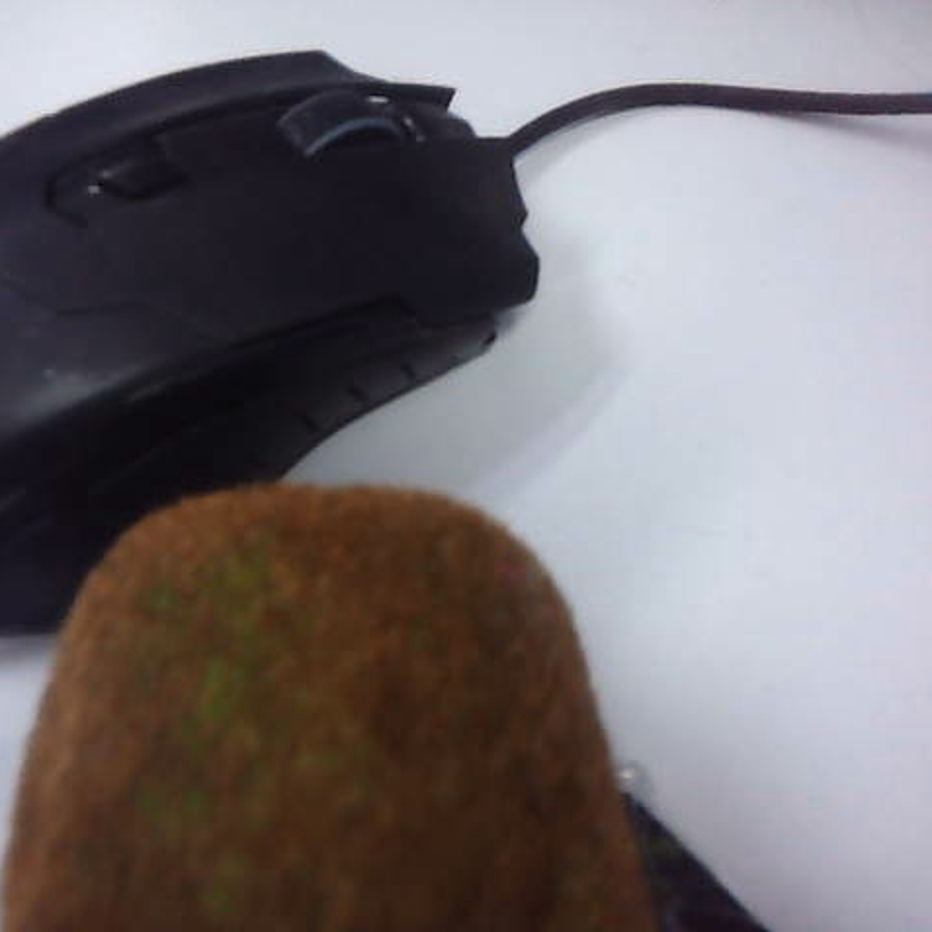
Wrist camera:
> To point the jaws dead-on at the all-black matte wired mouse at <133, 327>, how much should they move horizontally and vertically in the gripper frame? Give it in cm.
1.8 cm left, 3.8 cm up
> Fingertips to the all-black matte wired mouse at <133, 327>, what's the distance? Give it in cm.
5.8 cm
